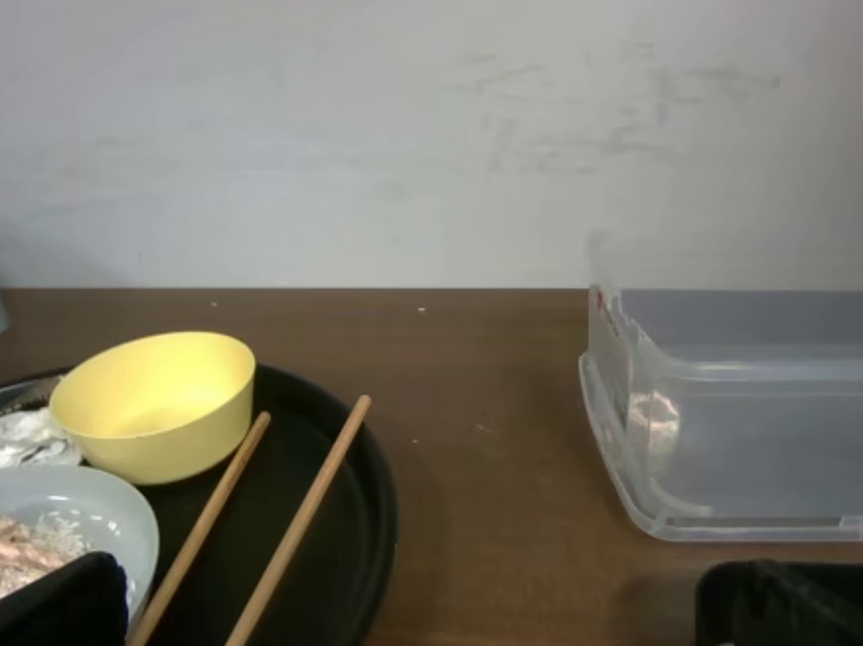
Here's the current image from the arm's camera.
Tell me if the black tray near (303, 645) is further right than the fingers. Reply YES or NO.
NO
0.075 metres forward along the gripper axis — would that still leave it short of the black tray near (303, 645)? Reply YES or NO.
YES
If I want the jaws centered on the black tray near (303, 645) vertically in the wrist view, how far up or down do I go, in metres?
0.162 down
